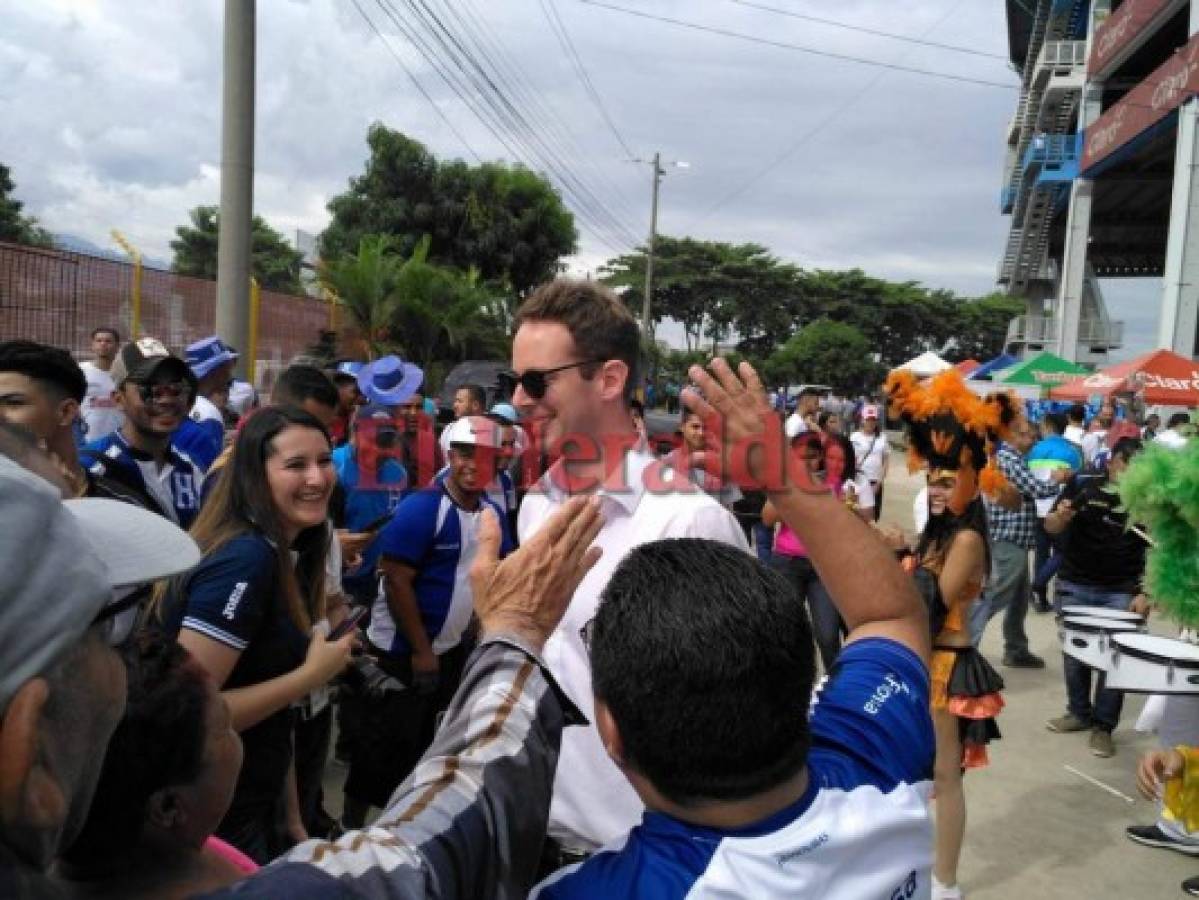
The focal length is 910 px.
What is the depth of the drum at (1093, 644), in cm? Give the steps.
Endpoints: (1059, 628), (1141, 628)
Physical size ~ 38.7 cm
Size in pixels = 1141 - 1059 = 82 px
Depth = focal length * physical size / size in pixels = 910 * 38.7 / 82 = 429.5 cm
